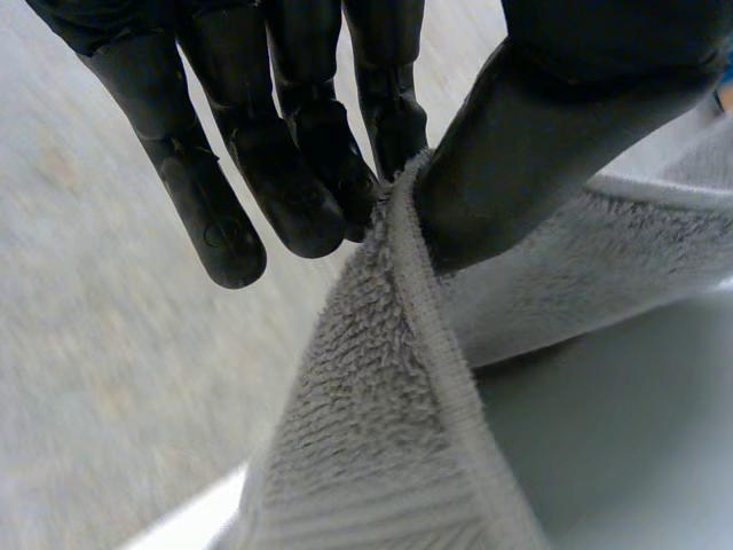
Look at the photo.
estimated depth of the surface at (148, 501): 49.7 cm
the surface at (473, 40) observed depth: 80.6 cm
the surface at (85, 114) depth: 50.5 cm
the surface at (37, 108) depth (from camera): 48.4 cm
